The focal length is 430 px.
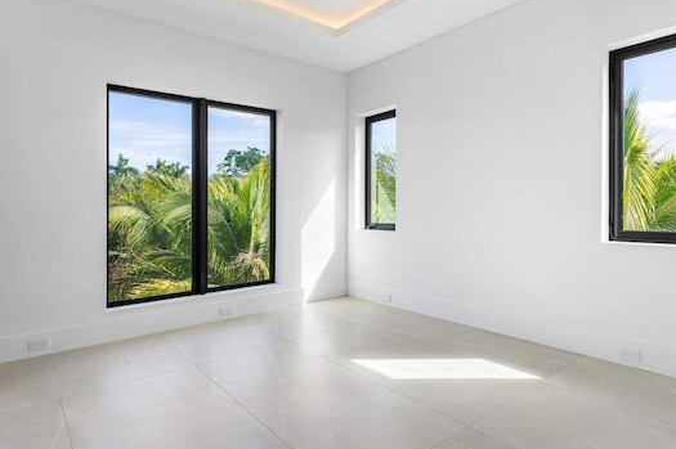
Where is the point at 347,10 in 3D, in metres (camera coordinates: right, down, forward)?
(0.10, -2.18, 4.30)

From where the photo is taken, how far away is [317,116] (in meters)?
5.41

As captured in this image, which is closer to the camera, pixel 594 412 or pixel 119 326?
pixel 594 412

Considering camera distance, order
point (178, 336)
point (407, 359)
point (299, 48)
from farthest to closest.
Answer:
point (299, 48) > point (178, 336) > point (407, 359)

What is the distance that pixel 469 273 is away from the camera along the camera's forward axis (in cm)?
422

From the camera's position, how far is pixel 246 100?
4.79 metres

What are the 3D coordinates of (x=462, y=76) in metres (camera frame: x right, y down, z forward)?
(1.26, -1.50, 4.24)

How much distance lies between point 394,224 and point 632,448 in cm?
342

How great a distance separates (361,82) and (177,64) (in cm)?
228

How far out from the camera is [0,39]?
3385mm

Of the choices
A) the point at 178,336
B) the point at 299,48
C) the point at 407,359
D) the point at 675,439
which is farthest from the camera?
the point at 299,48

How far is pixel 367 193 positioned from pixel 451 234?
1.55m

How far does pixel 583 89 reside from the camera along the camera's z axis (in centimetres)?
332

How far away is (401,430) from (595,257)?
2.12 meters

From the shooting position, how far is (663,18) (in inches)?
114

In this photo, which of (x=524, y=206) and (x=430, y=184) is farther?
(x=430, y=184)

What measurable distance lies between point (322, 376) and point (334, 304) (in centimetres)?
221

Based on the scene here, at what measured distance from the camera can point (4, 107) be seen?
11.2ft

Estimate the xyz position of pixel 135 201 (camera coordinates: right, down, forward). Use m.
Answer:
(-1.95, -0.23, 4.17)

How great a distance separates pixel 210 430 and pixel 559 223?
301 centimetres

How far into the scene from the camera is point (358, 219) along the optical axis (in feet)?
18.5

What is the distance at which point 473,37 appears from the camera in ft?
13.5
